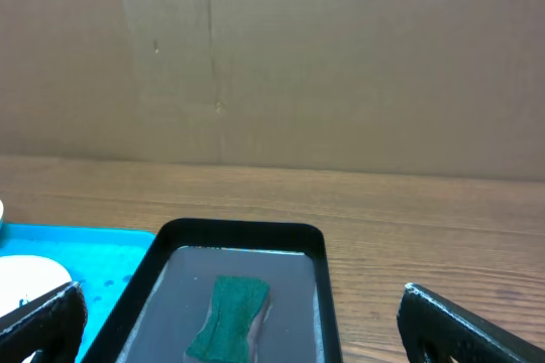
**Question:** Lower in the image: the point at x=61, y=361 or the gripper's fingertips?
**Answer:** the point at x=61, y=361

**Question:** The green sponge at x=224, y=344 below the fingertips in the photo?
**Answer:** yes

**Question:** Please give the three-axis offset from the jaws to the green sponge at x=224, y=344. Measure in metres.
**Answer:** left 0.013, then down 0.158, then forward 0.112

